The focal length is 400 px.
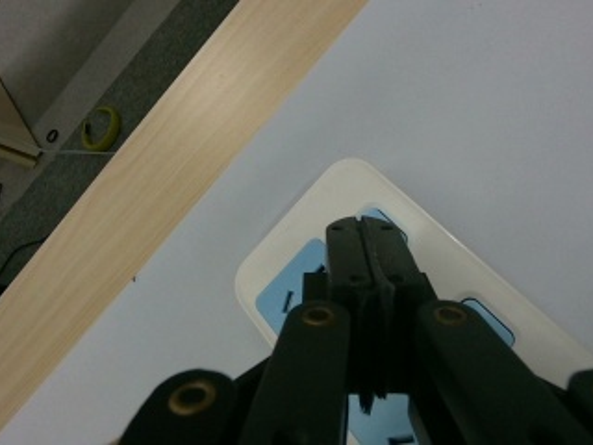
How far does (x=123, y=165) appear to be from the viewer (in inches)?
10.91

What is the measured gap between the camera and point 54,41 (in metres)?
1.670

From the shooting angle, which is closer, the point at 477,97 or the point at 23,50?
the point at 477,97

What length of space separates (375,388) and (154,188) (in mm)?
215

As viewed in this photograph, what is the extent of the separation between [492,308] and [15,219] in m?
1.725

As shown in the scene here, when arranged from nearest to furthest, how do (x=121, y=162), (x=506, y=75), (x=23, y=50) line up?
(x=506, y=75) < (x=121, y=162) < (x=23, y=50)

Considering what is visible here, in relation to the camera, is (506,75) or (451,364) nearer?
(451,364)

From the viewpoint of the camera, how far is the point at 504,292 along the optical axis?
4.47 inches

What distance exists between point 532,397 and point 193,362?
0.166m

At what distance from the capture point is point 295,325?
7.0 centimetres

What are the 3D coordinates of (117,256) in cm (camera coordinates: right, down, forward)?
(-11.1, 2.1, 25.9)

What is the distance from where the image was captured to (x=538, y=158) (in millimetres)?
143

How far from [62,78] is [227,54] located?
162.7 centimetres

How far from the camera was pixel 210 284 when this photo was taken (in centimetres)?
19.6

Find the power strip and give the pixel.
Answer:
(510, 306)

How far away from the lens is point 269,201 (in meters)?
0.193

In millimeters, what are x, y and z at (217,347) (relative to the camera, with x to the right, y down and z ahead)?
(-36, 57, 186)

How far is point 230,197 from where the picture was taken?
20.3cm
